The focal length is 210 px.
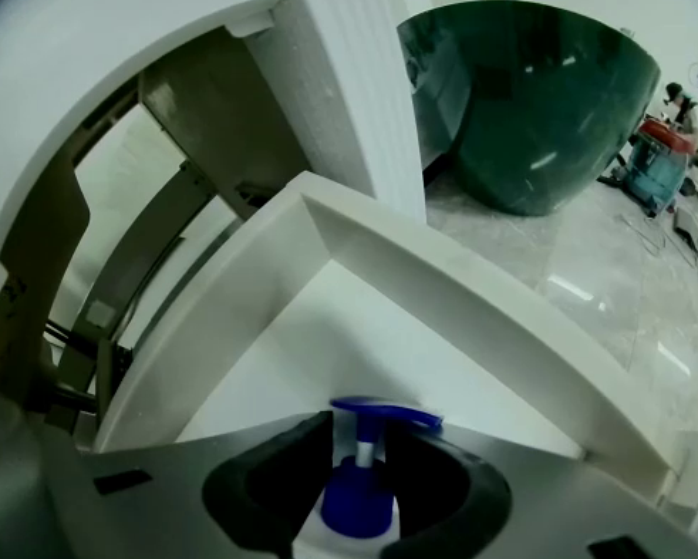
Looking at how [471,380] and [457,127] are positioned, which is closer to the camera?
[471,380]

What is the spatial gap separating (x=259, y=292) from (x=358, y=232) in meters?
0.062

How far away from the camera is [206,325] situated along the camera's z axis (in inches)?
3.73

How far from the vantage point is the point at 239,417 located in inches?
4.22

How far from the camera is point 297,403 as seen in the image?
0.345 ft

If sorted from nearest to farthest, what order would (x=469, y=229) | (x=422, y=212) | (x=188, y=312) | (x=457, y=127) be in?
1. (x=188, y=312)
2. (x=422, y=212)
3. (x=457, y=127)
4. (x=469, y=229)

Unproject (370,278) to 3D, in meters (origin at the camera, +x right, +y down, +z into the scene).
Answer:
(0.012, -0.001, 0.120)

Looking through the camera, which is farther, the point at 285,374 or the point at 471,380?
the point at 285,374

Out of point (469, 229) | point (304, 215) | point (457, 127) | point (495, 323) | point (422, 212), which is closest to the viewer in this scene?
point (495, 323)

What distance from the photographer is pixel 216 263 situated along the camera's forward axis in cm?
9.1

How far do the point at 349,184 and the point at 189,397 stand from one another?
0.519 feet

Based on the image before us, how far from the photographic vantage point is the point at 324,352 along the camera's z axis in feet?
0.381

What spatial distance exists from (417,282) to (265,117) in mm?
136

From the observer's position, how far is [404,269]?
0.280 ft

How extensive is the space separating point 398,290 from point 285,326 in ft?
0.239

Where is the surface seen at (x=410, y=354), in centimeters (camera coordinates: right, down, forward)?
(3.2, 3.9, 10.4)

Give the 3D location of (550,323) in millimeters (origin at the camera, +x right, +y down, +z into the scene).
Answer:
(62, 12, 50)

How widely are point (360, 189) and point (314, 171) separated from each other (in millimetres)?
36

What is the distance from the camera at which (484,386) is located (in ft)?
0.285

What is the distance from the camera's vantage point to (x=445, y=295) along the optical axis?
7.5 cm

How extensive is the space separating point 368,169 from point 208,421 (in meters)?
0.178

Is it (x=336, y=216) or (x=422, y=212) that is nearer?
(x=336, y=216)

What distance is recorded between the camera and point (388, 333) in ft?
0.370
